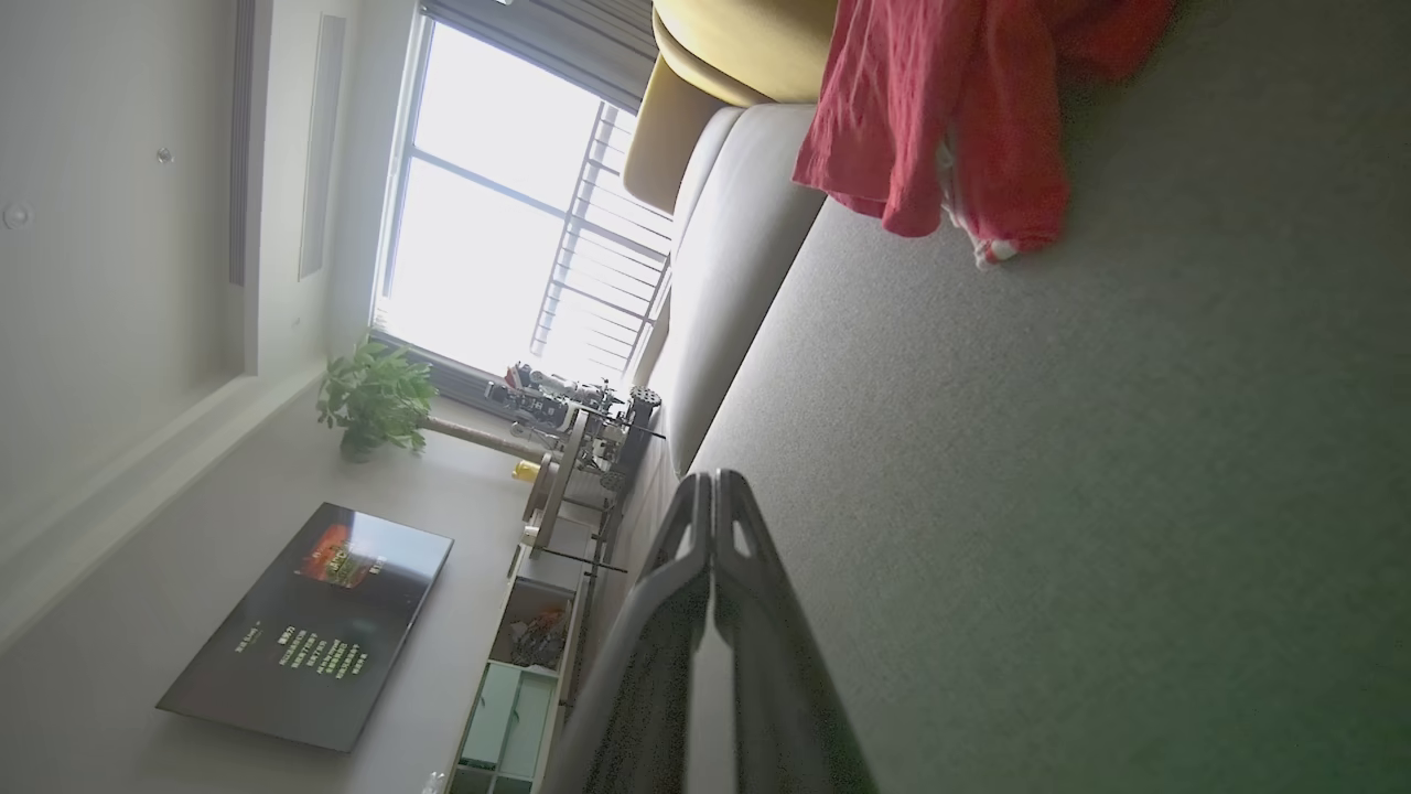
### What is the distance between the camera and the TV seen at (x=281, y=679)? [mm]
2391 mm

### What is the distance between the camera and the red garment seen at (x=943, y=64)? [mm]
182 mm

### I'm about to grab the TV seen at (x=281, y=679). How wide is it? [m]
0.814 m

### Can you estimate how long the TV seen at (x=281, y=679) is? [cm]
125.4 cm

